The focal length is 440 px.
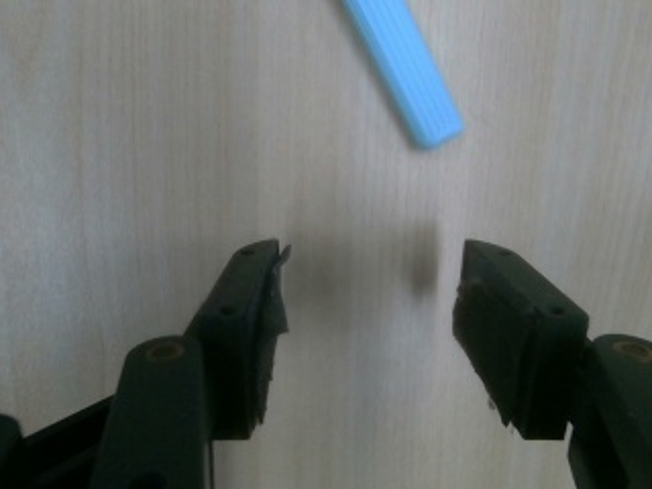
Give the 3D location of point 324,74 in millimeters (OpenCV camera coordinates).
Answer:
(0, -43, 112)

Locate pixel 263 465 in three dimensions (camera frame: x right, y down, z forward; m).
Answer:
(-0.020, 0.070, 0.140)

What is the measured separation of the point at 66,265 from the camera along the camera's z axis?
0.12 m

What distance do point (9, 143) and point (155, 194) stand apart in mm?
36

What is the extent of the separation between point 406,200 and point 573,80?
0.06 metres

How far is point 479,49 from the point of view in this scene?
115 millimetres

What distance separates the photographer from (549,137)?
12.3 centimetres

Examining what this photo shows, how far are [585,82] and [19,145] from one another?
0.486ft

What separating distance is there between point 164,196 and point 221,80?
0.109ft

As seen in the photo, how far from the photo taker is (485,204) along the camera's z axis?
0.13 m

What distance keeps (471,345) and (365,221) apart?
0.05m

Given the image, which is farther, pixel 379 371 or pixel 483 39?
pixel 379 371

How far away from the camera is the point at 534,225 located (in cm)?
12.9

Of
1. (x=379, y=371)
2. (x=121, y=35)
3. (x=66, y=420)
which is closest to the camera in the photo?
(x=66, y=420)

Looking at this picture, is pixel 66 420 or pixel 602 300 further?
pixel 602 300

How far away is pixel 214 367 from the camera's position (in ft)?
0.23

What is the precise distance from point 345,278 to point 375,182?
0.093 ft

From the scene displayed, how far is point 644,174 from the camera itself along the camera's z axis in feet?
0.42

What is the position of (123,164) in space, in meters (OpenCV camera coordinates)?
(-0.051, -0.020, 0.112)

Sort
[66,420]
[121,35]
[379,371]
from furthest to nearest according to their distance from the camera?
[379,371], [121,35], [66,420]

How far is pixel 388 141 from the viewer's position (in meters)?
0.12

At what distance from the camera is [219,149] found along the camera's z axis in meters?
0.11
